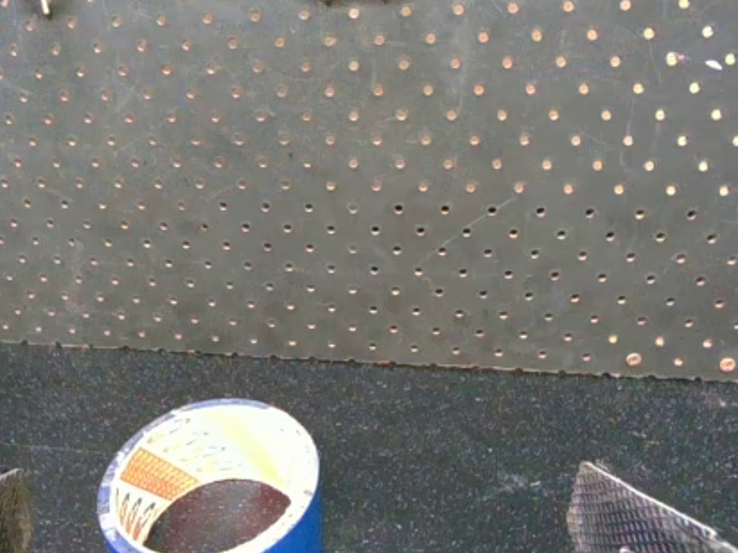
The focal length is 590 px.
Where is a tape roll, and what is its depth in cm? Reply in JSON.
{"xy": [221, 442], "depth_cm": 28.1}
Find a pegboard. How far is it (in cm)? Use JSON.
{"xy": [516, 166], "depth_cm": 31.3}
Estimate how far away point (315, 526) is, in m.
0.243
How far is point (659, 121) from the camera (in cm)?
29.2
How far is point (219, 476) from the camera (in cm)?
29.3
